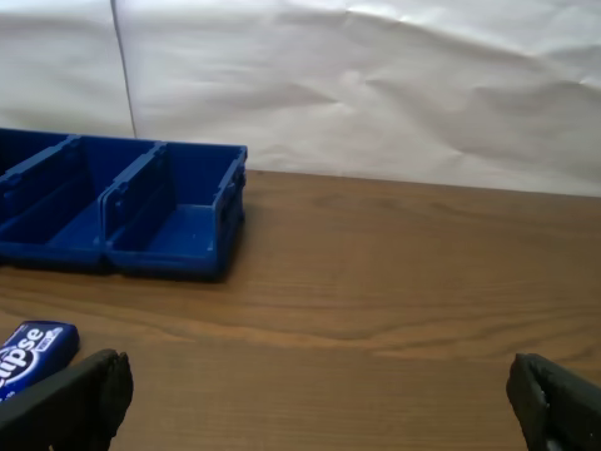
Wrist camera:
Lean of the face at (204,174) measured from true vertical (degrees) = 1
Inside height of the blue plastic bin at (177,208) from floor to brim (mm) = 80
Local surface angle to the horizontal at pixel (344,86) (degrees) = 89
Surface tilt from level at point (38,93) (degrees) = 89
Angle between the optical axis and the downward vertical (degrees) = 60
